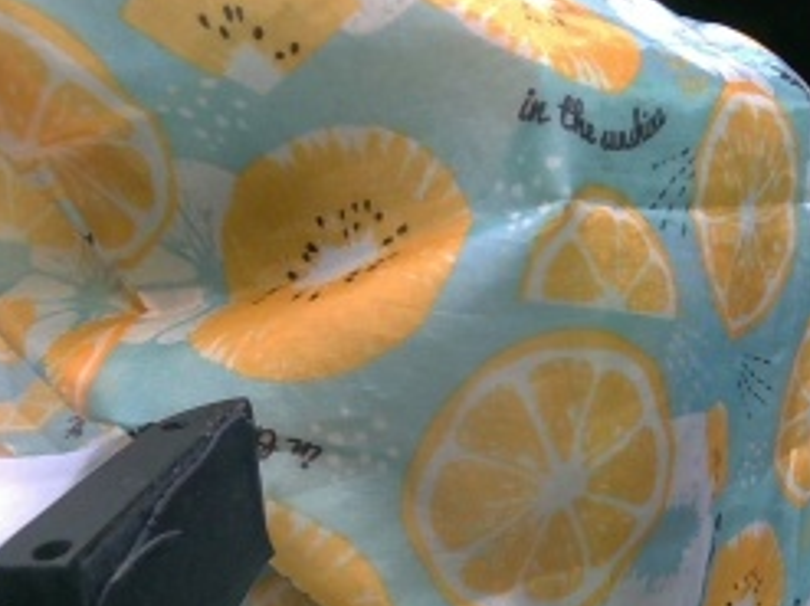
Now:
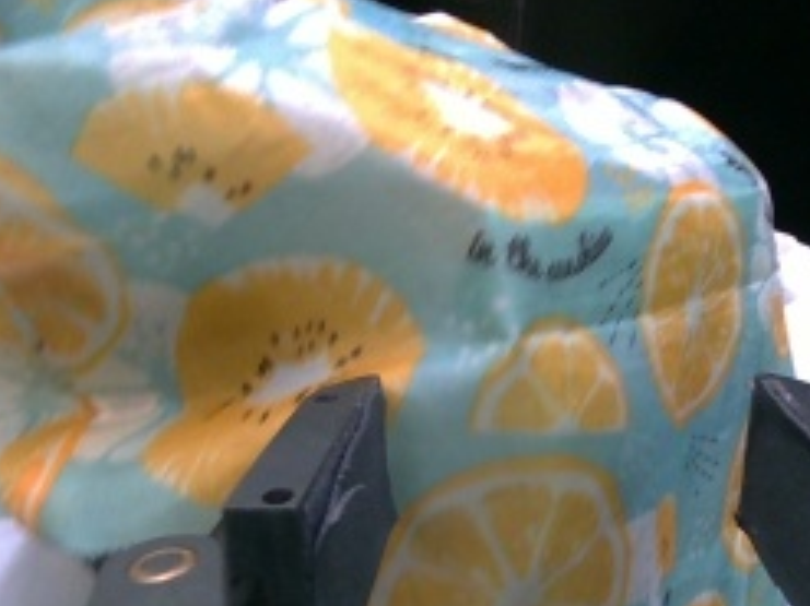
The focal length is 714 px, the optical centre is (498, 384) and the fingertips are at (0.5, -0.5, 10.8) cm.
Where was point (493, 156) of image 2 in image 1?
[544, 21]
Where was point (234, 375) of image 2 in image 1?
[280, 262]
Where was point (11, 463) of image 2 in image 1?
[62, 351]
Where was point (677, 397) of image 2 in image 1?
[729, 304]
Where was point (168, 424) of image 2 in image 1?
[215, 312]
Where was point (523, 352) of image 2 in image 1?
[573, 216]
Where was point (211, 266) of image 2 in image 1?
[259, 143]
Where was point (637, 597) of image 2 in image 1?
[682, 501]
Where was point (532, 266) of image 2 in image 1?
[586, 130]
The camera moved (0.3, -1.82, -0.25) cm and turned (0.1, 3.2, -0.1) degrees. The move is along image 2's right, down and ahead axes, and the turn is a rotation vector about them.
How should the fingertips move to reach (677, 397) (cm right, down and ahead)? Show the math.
In image 1: (729, 304)
Lens distortion: small
Without the rotation = (729, 304) rotated by (-0.1, -3.2, 0.1) degrees = (686, 307)
Shift in y = 307 - 397 = -90 px
Pixels from centre = 307 - 384 = -77 px
Depth = (focal length * move down - pixels from centre * move ahead) / shift = (714 * (-1.82) - (-77) * (-0.25)) / (-90) = (-1299.48 - 19.25) / (-90) = -1318.73 / (-90) = 14.7 cm
Right of the camera = (x - centre x) * depth / focal length = (677 - 498) * 14.7 / 714 = 3.7 cm
Down from the camera = (y - centre y) * depth / focal length = (397 - 384) * 14.7 / 714 = 0.3 cm
Offset = (right, down, depth) - fingertips = (3.7, 0.3, 14.7) - (0.5, -0.5, 10.8) = (3.2, 0.8, 3.9) cm
Would the fingertips close on that exact spot? no
